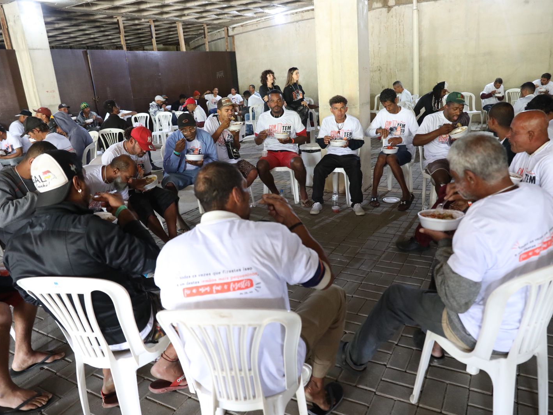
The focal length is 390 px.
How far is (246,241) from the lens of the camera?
136 centimetres

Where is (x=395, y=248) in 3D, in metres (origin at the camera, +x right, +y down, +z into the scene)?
(1.10, 0.38, 3.61)

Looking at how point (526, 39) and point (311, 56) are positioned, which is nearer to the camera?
point (526, 39)

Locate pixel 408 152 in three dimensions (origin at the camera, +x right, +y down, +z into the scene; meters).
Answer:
(1.61, -0.68, 4.77)

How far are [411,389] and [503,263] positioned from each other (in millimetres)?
907

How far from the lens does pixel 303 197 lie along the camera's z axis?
496 centimetres

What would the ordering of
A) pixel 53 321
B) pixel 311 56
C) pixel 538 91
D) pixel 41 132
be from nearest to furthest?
1. pixel 53 321
2. pixel 41 132
3. pixel 538 91
4. pixel 311 56

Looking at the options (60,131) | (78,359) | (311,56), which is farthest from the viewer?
(311,56)

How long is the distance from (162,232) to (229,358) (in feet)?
8.78

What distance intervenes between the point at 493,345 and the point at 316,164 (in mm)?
3687

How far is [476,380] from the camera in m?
2.01

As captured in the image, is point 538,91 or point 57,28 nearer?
point 538,91

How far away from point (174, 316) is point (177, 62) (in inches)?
570

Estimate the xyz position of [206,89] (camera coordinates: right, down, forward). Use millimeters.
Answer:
(-2748, -4623, 15413)

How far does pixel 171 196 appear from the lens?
397cm

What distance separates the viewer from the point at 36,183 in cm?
184

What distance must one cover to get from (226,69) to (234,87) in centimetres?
88

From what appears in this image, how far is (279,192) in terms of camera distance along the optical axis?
5.25 meters

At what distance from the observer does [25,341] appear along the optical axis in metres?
2.37

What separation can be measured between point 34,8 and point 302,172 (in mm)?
8531

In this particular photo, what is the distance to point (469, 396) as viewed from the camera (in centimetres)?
191

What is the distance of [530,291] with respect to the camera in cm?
143
